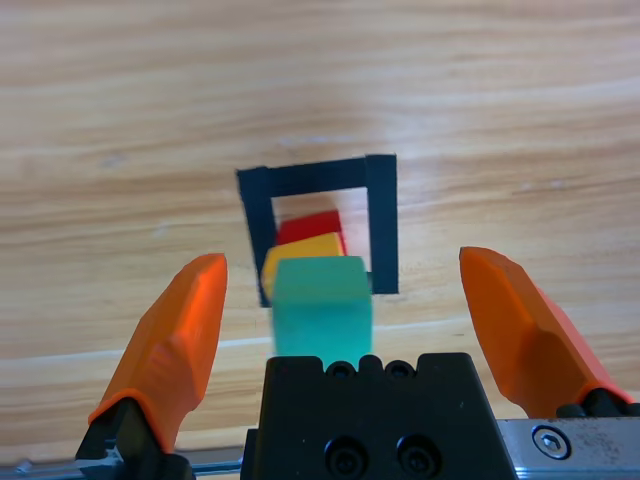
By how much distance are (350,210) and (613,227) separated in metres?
0.185

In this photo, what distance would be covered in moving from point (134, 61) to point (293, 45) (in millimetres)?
92

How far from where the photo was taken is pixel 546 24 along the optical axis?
0.723 feet

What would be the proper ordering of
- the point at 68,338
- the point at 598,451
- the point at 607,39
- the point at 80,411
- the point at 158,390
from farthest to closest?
the point at 80,411, the point at 68,338, the point at 607,39, the point at 158,390, the point at 598,451

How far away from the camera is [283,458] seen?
0.062 metres

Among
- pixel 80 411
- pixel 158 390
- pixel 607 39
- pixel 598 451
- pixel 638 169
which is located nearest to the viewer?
pixel 598 451

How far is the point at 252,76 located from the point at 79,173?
0.420ft

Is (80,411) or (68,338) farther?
(80,411)

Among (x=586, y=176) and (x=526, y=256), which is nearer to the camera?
(x=586, y=176)

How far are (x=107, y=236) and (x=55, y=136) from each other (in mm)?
70

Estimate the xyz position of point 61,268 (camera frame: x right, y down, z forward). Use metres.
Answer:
(-0.183, 0.018, 0.277)

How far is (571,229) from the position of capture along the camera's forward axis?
271mm

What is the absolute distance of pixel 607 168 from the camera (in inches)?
10.01

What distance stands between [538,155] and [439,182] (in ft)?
0.212

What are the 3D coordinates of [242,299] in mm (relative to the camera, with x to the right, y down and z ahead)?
(-56, 41, 289)

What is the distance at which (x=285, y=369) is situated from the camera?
0.079m

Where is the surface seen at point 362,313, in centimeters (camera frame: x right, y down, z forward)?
(1.7, 2.7, 15.2)

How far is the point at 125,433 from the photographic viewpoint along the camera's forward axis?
0.251 feet

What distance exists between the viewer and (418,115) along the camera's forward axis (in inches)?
9.42

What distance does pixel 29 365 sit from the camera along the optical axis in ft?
1.016

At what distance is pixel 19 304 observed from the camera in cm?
28.7

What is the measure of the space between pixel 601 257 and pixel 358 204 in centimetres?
18.2
